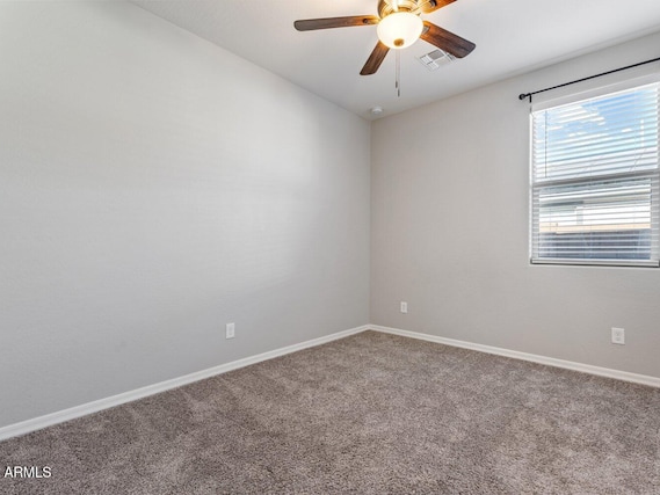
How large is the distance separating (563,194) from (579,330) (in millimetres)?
1153

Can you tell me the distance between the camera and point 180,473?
1.54 meters

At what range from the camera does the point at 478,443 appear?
5.76 feet

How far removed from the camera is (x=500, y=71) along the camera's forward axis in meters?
3.01

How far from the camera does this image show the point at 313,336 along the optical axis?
3569 millimetres

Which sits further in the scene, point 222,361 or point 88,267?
point 222,361

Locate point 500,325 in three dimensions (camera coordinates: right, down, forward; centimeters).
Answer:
(161, 73, 321)

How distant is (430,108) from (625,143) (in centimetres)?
175

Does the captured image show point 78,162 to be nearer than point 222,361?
Yes

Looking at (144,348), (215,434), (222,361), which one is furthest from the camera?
(222,361)

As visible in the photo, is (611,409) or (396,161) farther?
(396,161)

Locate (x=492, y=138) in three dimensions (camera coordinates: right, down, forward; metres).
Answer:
(1.55, -1.04, 3.24)

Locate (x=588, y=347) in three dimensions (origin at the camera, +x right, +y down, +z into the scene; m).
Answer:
(2.10, 0.81, 2.74)

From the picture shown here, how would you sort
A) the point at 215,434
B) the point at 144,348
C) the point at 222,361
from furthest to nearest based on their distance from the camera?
1. the point at 222,361
2. the point at 144,348
3. the point at 215,434

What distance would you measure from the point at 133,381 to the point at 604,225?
368cm

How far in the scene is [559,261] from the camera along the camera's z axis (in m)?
2.92

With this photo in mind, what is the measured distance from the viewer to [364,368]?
9.45 ft

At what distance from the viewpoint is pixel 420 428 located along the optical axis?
6.26 feet

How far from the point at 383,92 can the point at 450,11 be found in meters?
1.22

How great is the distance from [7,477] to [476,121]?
405cm

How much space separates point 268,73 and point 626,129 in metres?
2.97

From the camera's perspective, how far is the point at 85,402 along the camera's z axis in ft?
6.93

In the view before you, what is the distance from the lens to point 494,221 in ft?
10.7
